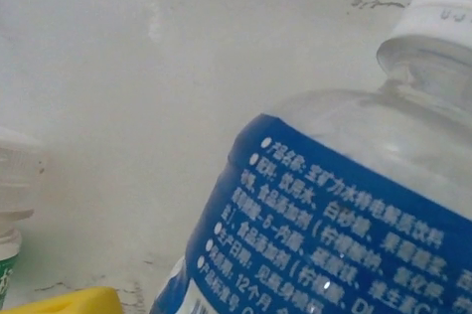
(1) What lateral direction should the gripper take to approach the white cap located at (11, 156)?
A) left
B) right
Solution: A) left
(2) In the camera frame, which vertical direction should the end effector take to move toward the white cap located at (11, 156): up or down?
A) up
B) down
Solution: A) up
